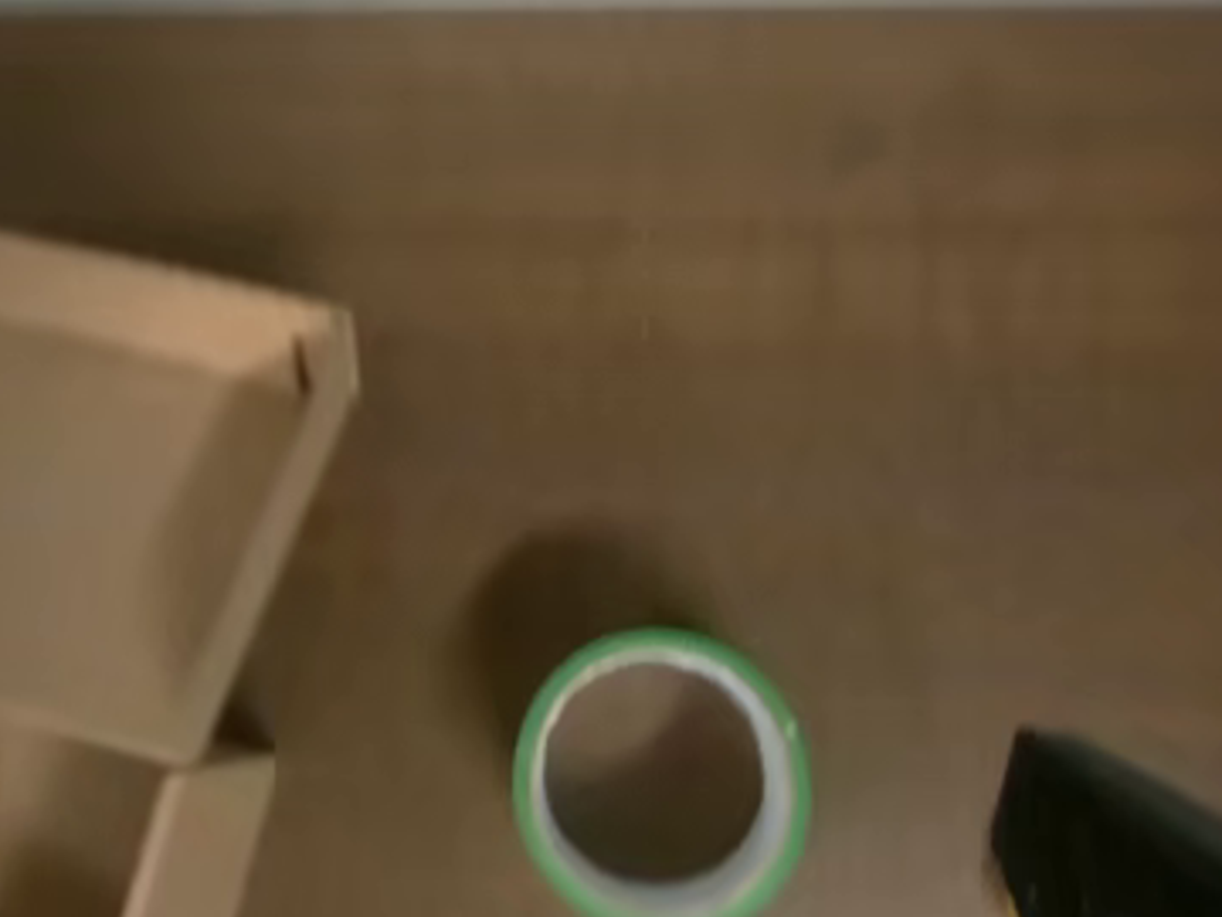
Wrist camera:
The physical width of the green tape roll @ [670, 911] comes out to 9 cm.
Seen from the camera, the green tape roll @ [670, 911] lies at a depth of 34 cm.
